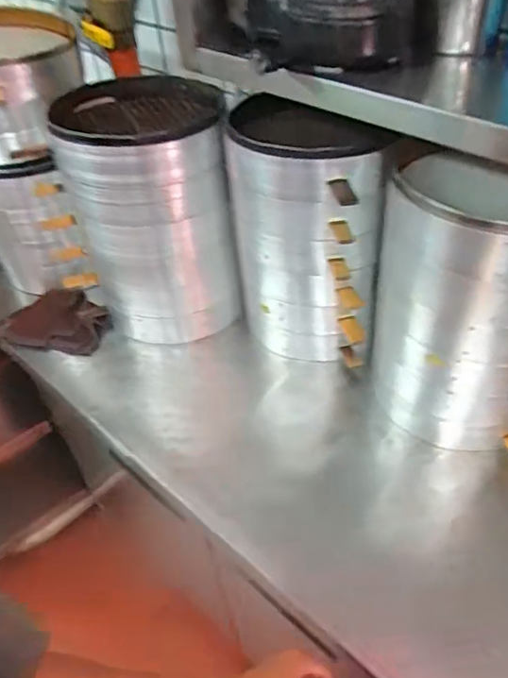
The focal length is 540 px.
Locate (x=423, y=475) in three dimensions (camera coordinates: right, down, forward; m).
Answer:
(0.257, 0.206, 0.799)

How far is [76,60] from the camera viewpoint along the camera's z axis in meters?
1.002

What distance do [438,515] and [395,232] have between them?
40.9cm

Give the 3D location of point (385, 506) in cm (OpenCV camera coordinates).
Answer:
(19.3, 24.3, 77.7)

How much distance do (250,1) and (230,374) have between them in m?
0.570

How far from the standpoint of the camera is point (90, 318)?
1086 mm

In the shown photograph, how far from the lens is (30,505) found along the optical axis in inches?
61.89

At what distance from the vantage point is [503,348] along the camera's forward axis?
0.670 meters

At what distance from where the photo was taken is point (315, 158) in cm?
73.0

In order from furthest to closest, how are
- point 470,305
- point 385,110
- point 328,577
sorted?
point 328,577 → point 470,305 → point 385,110

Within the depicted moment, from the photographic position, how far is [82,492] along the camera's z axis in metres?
1.538

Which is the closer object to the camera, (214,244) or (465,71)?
(465,71)

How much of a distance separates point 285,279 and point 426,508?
1.352ft

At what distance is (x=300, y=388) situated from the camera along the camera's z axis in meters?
0.928

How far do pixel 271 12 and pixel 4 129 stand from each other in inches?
21.50

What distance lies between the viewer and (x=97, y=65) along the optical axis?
1.264 metres

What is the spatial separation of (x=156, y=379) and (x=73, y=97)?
1.680 feet

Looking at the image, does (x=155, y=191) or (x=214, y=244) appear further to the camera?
(x=214, y=244)

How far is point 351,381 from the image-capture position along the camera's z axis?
950mm

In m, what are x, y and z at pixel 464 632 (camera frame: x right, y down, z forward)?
(0.258, 0.359, 0.650)

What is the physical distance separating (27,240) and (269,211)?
0.543 m

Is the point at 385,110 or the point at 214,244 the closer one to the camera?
the point at 385,110

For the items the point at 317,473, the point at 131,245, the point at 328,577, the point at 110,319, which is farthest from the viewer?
the point at 110,319
